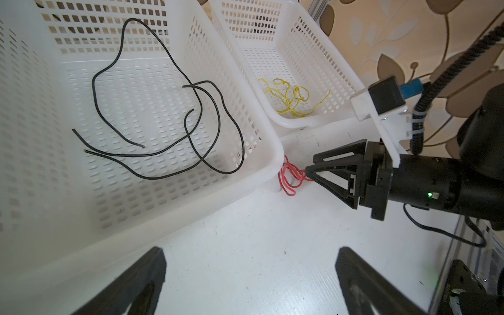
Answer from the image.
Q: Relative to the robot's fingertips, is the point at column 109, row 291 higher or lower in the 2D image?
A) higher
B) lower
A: B)
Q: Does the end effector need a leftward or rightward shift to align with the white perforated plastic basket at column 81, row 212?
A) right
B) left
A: B)
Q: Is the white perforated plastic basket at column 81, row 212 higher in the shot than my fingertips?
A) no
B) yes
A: B)
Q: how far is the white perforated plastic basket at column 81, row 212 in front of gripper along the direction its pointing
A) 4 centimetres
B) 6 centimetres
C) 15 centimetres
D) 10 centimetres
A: D)
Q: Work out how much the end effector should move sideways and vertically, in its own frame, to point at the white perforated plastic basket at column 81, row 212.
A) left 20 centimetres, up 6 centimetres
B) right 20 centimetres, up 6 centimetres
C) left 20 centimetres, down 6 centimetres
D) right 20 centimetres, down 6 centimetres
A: C)
